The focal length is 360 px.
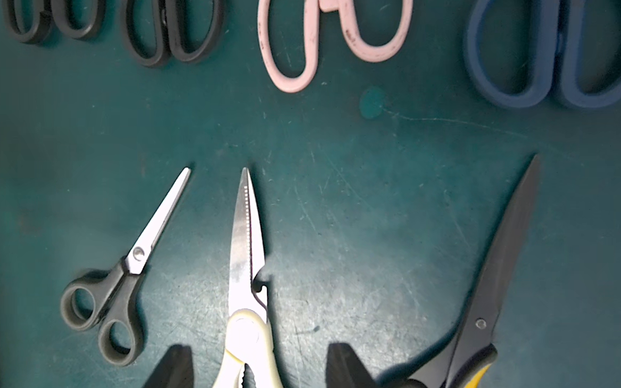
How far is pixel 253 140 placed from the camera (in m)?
0.201

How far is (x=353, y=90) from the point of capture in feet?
0.629

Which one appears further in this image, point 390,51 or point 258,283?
point 258,283

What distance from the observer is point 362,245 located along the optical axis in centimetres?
20.3

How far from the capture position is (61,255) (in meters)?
0.226

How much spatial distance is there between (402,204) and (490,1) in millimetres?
94

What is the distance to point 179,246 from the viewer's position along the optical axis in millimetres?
216

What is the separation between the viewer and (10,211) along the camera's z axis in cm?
22.7

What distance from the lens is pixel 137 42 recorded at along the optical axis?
200mm

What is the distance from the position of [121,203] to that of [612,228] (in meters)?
0.256

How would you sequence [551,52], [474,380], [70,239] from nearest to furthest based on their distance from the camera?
[551,52]
[474,380]
[70,239]

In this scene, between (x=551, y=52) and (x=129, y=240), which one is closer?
(x=551, y=52)

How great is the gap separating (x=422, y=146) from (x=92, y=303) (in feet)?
0.746

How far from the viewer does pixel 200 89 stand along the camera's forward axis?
0.200m

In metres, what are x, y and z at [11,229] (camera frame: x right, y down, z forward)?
(-0.220, 0.026, 0.229)

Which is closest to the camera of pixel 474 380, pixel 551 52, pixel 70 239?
pixel 551 52

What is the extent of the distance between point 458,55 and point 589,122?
6.0cm

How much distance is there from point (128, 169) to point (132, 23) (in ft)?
0.279

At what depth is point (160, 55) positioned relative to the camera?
7.47 inches

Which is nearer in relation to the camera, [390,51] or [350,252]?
[390,51]

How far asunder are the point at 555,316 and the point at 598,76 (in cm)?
10.3

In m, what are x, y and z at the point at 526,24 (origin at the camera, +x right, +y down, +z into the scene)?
(0.094, -0.072, 0.179)

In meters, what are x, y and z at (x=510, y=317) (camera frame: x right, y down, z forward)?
(0.093, 0.055, 0.200)
